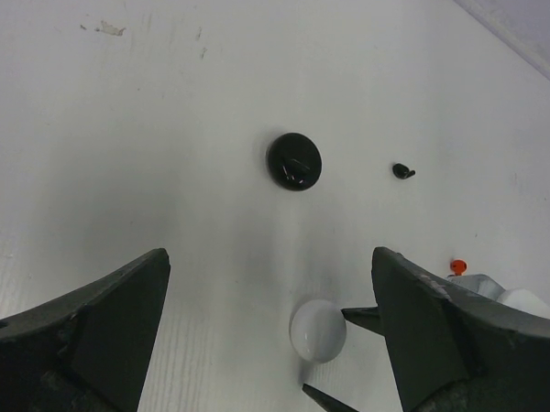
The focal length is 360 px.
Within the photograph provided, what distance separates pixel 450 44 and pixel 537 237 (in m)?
0.32

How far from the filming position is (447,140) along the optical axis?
0.45 m

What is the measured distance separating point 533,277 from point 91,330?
23.64 inches

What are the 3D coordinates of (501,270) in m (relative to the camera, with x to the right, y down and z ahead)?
(0.299, 0.085, 0.467)

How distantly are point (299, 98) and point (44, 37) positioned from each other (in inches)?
7.77

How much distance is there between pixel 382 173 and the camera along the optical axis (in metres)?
0.37

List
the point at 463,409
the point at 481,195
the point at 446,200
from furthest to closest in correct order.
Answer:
the point at 481,195 > the point at 446,200 > the point at 463,409

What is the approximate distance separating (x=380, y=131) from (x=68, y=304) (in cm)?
35.2

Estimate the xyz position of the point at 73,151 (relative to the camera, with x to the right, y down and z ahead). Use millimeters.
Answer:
(-126, -34, 221)

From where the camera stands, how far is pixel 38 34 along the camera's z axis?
0.22m

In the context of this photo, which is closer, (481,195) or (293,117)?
(293,117)

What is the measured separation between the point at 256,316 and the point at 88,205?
0.461 feet

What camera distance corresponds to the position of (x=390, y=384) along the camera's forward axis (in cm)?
33.1

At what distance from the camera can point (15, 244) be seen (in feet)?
0.65

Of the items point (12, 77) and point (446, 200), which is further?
point (446, 200)

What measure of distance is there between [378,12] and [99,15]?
1.009 ft

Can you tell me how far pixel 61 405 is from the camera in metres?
0.07

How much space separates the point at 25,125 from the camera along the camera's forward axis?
0.687 ft

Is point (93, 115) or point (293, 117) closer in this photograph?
point (93, 115)

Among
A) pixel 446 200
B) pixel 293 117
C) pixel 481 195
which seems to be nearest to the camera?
pixel 293 117

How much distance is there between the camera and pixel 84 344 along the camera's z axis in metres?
0.08

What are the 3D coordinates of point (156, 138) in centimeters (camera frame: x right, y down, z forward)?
(-8.3, -4.7, 25.1)

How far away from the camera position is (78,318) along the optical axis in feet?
0.26
